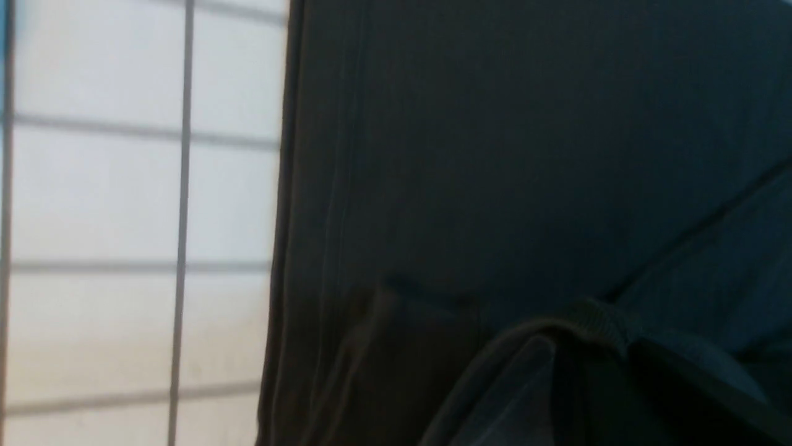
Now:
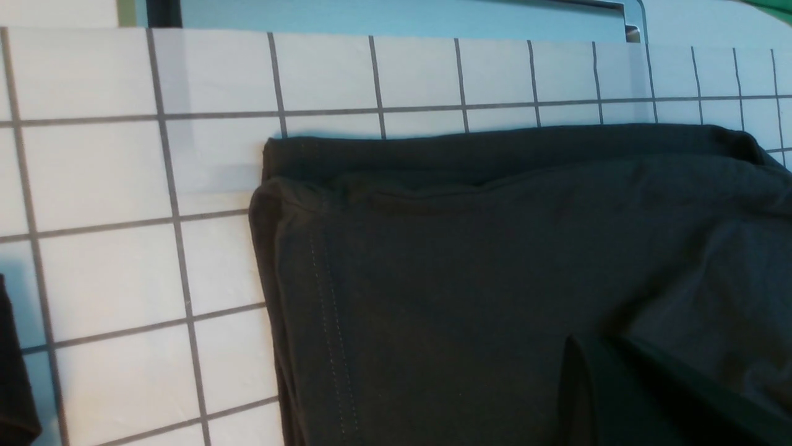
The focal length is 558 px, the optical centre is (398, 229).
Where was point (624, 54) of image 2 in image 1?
out of view
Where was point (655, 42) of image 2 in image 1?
out of view
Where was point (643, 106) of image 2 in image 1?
out of view
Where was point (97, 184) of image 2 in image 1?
out of view
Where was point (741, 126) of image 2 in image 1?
out of view
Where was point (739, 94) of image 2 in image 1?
out of view
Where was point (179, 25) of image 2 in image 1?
out of view
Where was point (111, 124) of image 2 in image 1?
out of view
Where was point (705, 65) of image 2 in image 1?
out of view
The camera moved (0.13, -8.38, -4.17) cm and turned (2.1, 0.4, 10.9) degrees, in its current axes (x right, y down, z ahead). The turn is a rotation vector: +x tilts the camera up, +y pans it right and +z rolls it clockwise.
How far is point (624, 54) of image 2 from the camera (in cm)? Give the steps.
Match in image 1: out of view, so can't triangulate
Depth ≈ 32.7 cm
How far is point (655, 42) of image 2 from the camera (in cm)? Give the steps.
Match in image 1: out of view, so can't triangulate
Depth ≈ 34.1 cm
